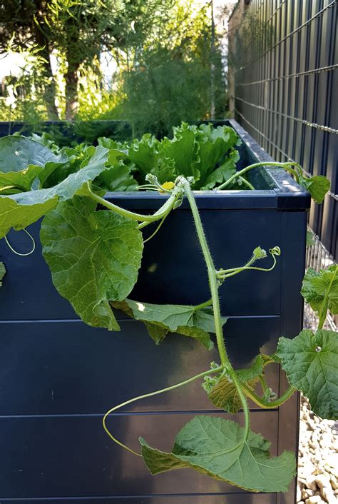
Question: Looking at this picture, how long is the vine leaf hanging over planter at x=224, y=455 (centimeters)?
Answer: about 18.0cm

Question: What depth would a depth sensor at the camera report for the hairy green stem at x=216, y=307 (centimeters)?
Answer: about 100.9cm

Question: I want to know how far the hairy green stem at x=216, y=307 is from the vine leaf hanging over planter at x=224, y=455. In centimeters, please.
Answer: about 16.8cm

